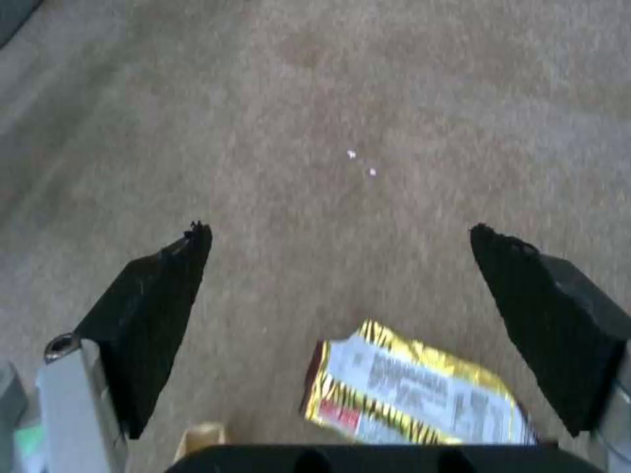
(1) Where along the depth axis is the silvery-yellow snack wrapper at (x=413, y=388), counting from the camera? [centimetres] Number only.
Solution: 24.7
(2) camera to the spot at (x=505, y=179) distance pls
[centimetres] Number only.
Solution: 32.3
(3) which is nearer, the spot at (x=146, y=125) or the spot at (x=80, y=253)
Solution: spot at (x=80, y=253)
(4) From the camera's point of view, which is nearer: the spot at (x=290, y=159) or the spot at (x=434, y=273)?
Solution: spot at (x=434, y=273)
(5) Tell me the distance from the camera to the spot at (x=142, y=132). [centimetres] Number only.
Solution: 43.3
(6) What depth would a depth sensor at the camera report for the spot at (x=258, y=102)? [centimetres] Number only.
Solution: 41.5
